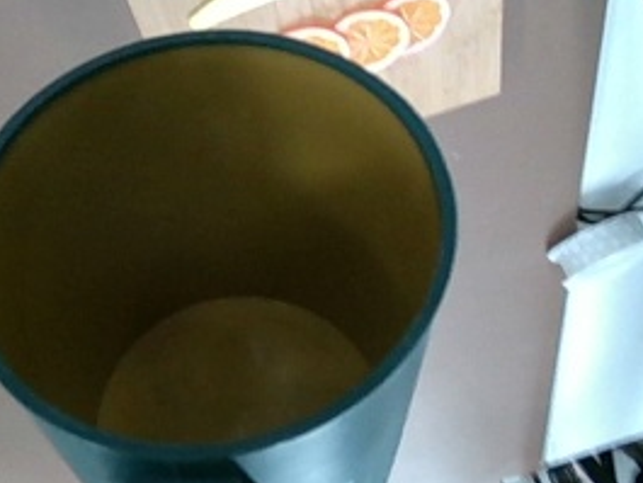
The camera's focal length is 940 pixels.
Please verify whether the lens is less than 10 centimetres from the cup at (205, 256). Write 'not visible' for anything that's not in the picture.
no
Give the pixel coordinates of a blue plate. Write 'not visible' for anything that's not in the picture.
not visible
